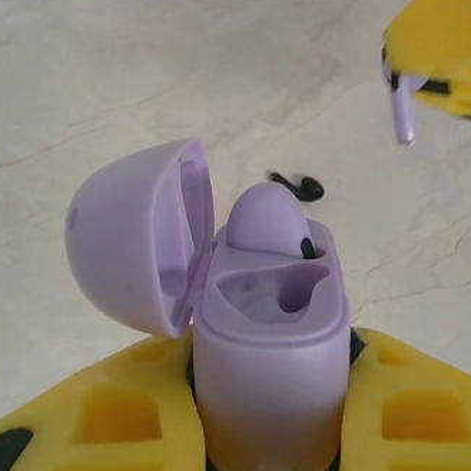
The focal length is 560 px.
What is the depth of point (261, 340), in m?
0.062
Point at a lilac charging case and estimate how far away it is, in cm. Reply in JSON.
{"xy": [262, 382], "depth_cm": 6.2}
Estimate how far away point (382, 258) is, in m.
0.335
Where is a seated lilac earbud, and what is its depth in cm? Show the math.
Position in the image: (262, 218)
Edge pixels: (230, 212), (307, 223)
Apparent span = √((307 − 230)² + (223 − 212)²) = 78 px
True span ≈ 1.2 cm
Depth = focal length × true span / apparent span = 560 × 1.2 / 78 = 8.6 cm
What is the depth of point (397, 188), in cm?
37.0
